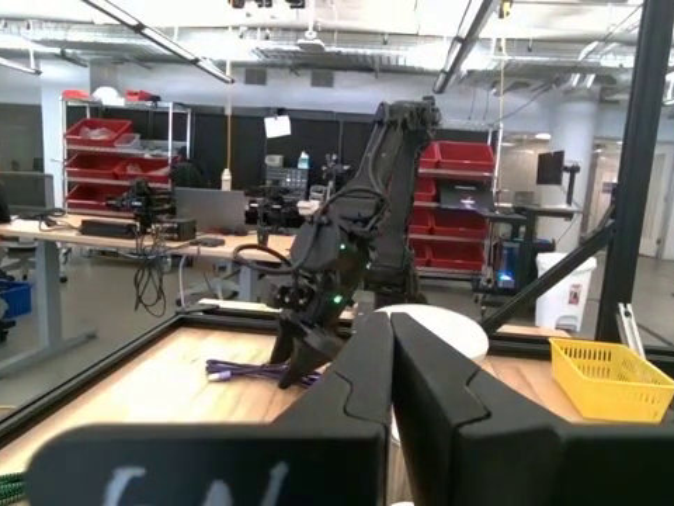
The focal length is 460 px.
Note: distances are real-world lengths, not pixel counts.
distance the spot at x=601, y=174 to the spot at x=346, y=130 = 2.75 metres
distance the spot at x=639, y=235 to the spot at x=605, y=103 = 4.97 metres
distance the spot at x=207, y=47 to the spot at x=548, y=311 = 4.32 metres
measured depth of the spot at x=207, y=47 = 4.96 metres
